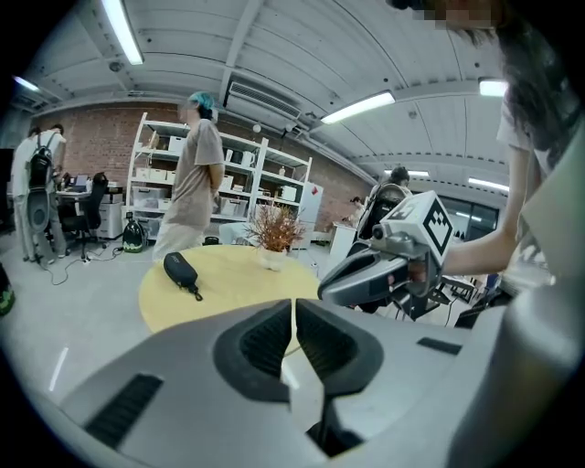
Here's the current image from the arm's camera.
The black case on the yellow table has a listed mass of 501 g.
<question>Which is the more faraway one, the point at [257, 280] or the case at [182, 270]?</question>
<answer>The point at [257, 280].</answer>
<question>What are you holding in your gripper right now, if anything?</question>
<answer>Your gripper isn't holding anything; there is nothing between its jaws.</answer>
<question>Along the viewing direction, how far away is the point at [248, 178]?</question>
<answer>Approximately 8.4 feet.</answer>
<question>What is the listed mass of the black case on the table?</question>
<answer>501 g</answer>
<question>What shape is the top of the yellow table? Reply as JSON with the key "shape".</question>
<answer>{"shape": "round"}</answer>
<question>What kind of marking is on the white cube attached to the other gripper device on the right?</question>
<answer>It has black and white square fiducial-style markers on its faces.</answer>
